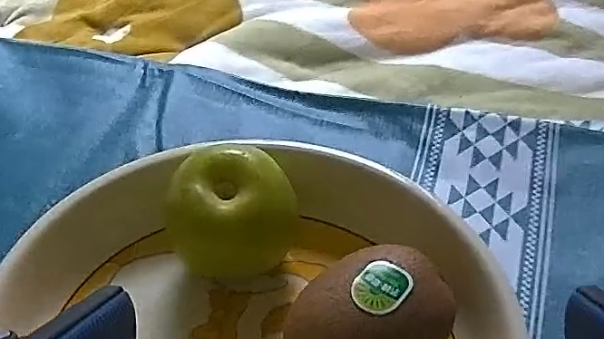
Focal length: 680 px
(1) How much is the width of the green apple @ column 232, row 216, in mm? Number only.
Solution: 53
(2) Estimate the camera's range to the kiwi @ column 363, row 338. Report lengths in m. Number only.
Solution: 0.223
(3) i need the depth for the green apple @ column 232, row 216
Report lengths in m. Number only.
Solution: 0.251
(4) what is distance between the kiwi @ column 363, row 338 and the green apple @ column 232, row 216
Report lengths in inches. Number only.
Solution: 2.7
